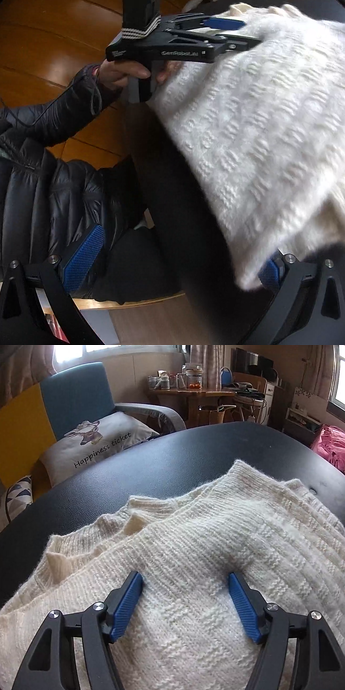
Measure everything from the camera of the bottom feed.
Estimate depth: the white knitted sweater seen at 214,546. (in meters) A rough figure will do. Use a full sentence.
Along the camera's viewing axis, the white knitted sweater seen at 214,546 is 0.12 meters out.
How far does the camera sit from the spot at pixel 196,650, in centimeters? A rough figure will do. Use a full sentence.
From the viewpoint of this photo, the spot at pixel 196,650 is 7 centimeters away.
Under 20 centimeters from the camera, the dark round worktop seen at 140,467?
no
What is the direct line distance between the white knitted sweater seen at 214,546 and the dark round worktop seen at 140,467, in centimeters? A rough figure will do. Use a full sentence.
Measured point to point, the white knitted sweater seen at 214,546 and the dark round worktop seen at 140,467 are 20 centimeters apart.
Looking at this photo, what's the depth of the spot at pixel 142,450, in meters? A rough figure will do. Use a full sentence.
The camera sees the spot at pixel 142,450 at a depth of 0.31 meters.
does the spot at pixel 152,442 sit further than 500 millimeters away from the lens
no
